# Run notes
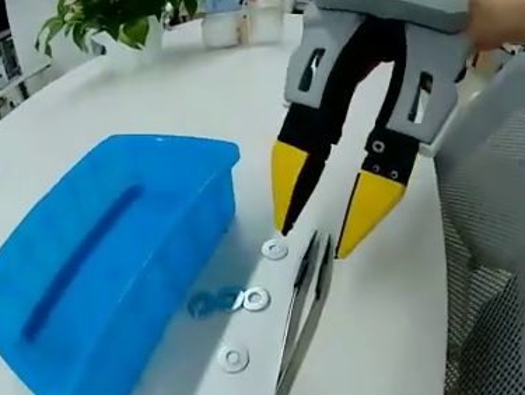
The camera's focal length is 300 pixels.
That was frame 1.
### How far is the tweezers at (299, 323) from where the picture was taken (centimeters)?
14.6 cm

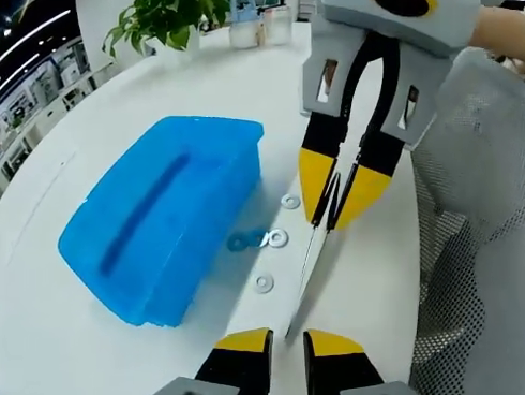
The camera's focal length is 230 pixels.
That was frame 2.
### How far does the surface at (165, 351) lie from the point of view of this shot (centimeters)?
12.1 cm

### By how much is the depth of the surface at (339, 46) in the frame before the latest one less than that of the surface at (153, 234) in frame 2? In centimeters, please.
5.1 cm

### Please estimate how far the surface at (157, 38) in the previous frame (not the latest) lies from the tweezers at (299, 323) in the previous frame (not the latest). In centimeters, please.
70.9 cm

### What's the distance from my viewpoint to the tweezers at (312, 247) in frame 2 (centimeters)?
16.1 cm

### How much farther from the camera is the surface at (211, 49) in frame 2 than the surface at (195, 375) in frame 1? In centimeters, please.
55.7 cm

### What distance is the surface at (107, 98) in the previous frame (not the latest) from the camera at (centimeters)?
47.6 cm

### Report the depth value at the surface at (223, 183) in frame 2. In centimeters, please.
15.1 cm

